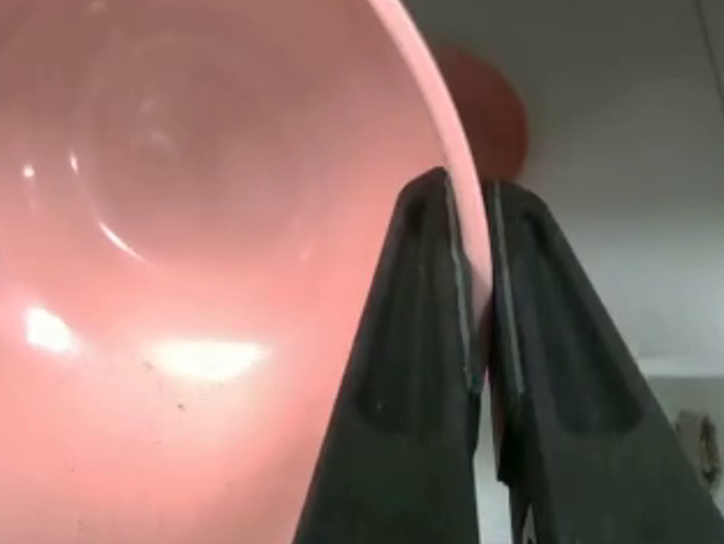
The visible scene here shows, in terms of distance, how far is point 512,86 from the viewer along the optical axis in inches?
17.09

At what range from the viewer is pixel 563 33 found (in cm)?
45.1

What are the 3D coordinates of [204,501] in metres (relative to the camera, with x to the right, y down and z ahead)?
(-0.033, 0.049, 0.167)

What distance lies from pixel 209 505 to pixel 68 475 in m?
0.03

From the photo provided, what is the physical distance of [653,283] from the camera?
332mm

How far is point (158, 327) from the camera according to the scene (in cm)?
18.4

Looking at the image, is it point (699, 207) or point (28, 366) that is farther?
point (699, 207)

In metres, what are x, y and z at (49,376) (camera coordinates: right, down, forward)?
(-0.072, 0.024, 0.180)

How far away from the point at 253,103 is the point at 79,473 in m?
0.09

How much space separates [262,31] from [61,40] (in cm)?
5.0

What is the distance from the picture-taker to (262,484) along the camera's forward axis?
16.2cm

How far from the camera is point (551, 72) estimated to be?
433 mm

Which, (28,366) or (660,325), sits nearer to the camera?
(28,366)

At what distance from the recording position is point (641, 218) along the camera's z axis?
35.5 cm

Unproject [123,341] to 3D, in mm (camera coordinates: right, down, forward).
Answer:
(-57, 16, 185)

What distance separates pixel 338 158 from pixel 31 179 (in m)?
0.08

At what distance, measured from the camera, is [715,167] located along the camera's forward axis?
0.36m

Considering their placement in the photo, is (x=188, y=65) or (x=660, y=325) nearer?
(x=188, y=65)

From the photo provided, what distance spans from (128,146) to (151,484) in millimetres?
76

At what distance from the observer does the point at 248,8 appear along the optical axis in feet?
0.47
